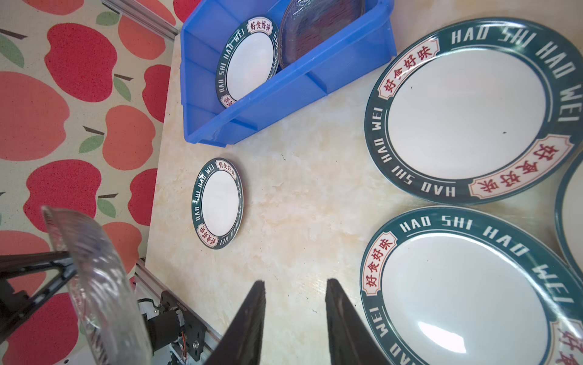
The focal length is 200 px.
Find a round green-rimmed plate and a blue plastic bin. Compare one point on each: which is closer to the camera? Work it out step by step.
Round green-rimmed plate: at (217, 192), depth ≈ 45.3 cm
Blue plastic bin: at (332, 71), depth ≈ 26.5 cm
Compare the depths: 26.5 < 45.3
Answer: blue plastic bin
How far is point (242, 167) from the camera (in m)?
0.422
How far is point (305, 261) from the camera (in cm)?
31.8
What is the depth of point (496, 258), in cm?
19.3
